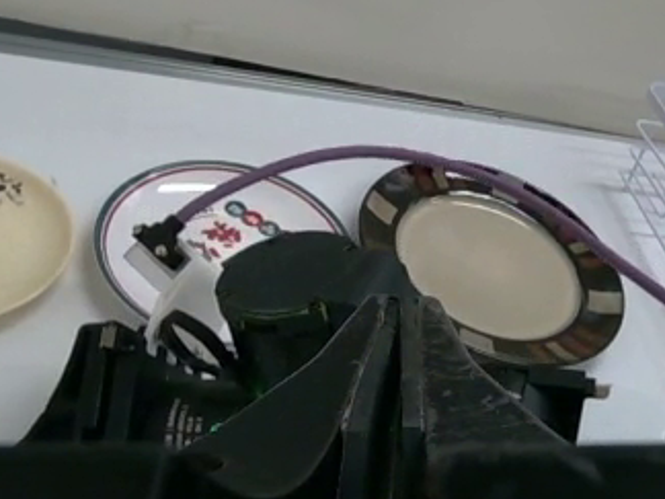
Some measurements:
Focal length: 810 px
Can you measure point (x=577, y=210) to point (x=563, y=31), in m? 0.198 m
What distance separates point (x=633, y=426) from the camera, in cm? I'd say 30.3 cm.
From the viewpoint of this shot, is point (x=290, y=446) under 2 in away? No
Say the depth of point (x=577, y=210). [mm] Estimated at 739 mm.
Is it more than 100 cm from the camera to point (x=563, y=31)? No
